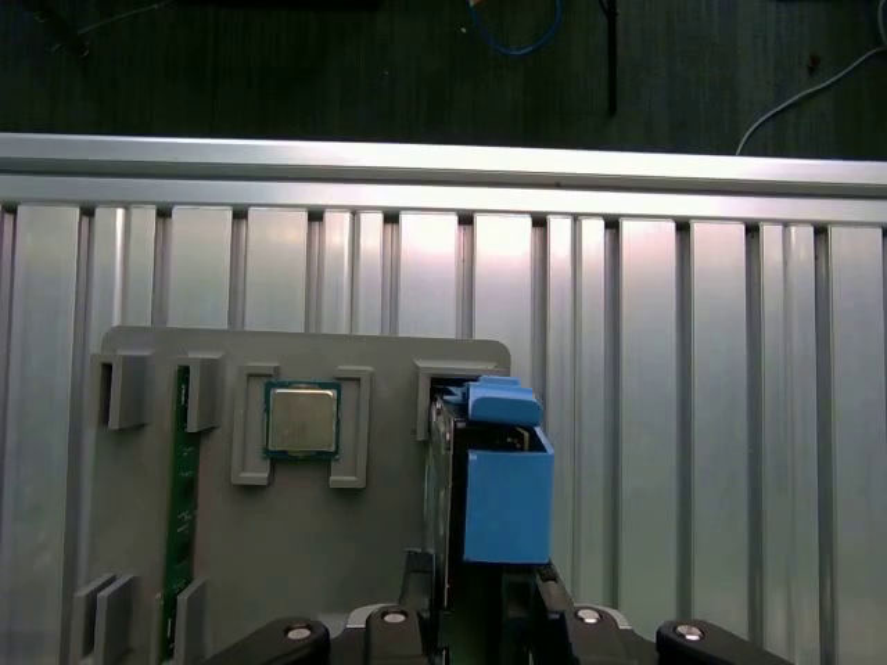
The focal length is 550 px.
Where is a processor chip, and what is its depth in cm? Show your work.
Position in the image: (300, 409)
Edges: (301, 458), (303, 383)
Span in the image = sqrt((303 - 301)**2 + (458 - 383)**2) = 75 px
True span ~ 3.6 cm
Distance from the camera = focal length * true span / span in the image = 550 * 3.6 / 75 = 26.4 cm
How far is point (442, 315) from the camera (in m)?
0.288
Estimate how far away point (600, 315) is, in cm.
29.3
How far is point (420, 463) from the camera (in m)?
0.276
